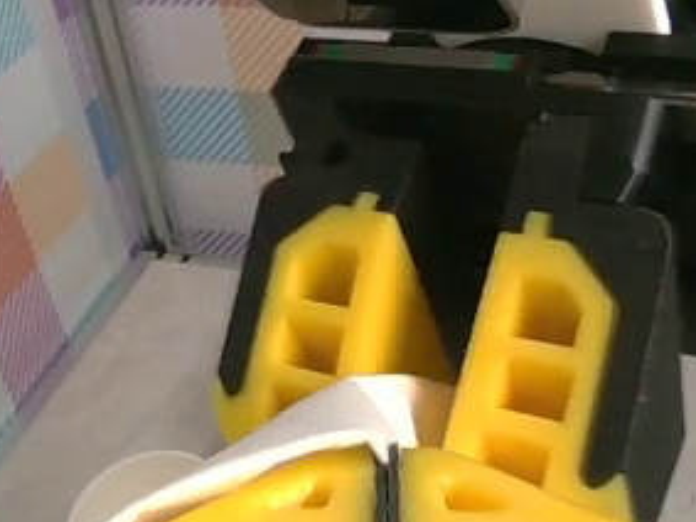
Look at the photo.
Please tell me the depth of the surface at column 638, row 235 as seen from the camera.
about 14cm

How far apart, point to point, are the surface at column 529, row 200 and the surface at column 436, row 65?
about 3cm

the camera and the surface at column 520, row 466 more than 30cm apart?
no

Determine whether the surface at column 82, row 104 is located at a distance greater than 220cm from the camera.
no

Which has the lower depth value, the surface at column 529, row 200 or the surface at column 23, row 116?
the surface at column 529, row 200

